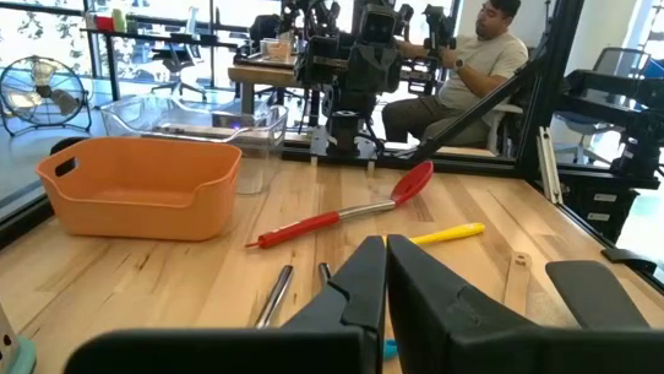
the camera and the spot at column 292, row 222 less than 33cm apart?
No.

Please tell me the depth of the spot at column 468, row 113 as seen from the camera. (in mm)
Approx. 726mm.

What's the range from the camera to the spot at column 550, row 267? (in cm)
Approx. 39.0cm.

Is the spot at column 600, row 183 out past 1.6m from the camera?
No.

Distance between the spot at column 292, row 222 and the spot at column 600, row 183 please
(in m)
Approx. 0.640m.

